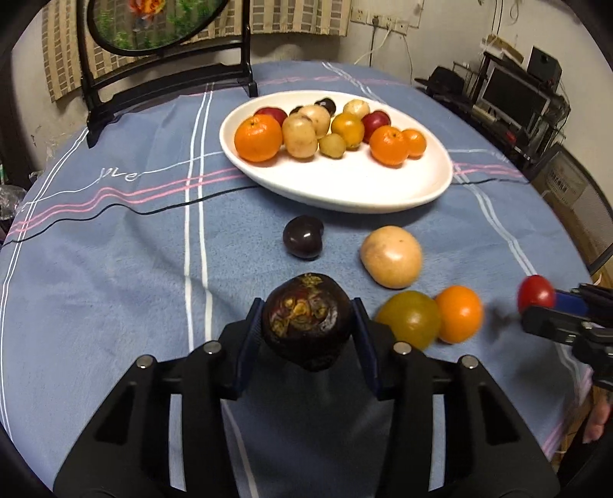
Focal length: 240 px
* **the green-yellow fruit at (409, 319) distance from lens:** 11.2 cm
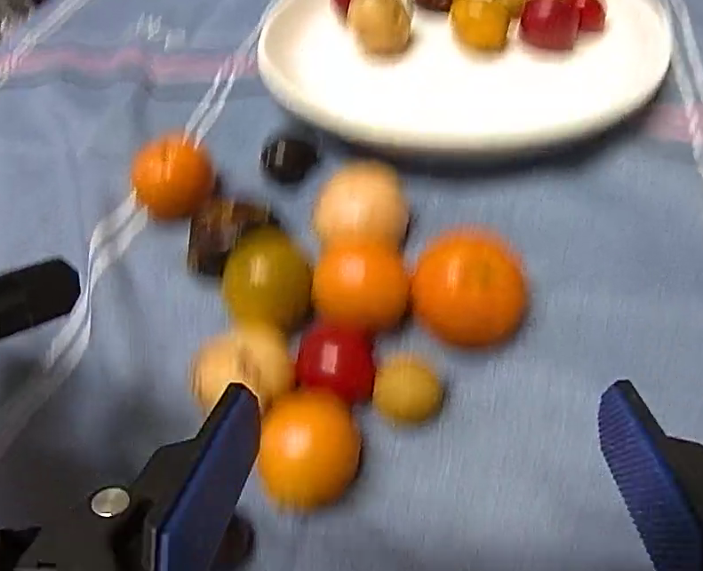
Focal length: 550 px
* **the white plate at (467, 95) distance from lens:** 29.9 cm
